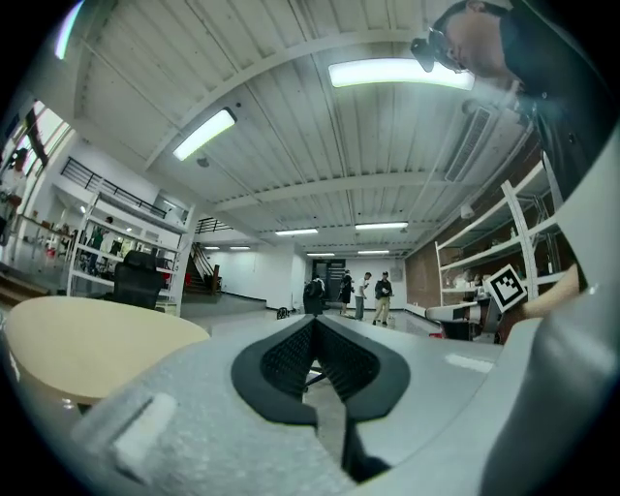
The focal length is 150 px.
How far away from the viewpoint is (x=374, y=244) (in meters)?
5.472

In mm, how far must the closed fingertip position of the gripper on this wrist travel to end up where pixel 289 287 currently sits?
5154

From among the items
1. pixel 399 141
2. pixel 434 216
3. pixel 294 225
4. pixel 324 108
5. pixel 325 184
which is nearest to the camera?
pixel 324 108

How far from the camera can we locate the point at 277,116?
4.533ft

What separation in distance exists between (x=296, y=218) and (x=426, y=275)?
4583 mm

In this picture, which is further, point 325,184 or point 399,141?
point 325,184

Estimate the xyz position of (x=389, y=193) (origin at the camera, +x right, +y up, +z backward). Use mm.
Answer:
(1535, 1008, -2609)

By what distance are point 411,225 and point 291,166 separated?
3507 millimetres

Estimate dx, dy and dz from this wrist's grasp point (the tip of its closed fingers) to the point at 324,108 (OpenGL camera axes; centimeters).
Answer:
(12.3, 155.7, -115.4)

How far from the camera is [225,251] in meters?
5.633

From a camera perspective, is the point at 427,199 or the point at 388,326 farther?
the point at 388,326

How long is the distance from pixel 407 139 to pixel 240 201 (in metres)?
3.312

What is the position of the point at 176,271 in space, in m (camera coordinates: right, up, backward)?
(-2.798, -0.571, -2.365)

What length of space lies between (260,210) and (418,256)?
567.2cm

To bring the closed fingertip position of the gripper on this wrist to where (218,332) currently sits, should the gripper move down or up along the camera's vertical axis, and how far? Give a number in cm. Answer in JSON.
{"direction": "down", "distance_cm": 164.9}

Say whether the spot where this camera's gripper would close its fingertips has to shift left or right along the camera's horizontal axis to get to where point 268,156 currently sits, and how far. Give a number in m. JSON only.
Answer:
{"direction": "left", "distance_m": 0.670}

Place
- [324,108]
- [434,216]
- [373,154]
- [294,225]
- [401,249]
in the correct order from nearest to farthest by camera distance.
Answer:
[324,108] → [373,154] → [434,216] → [294,225] → [401,249]

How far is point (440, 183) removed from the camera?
1.827 meters

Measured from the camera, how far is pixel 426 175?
187.2 centimetres

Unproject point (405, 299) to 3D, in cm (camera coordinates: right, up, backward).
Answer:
(387.0, -231.5, -526.6)

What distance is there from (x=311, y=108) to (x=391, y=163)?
1.402 m

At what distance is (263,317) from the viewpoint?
4047 millimetres

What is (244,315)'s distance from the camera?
3.884m

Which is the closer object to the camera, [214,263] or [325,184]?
[325,184]

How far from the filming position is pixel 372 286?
5391mm

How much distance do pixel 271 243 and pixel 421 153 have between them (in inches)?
198.57

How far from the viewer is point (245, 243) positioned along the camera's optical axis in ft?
18.294
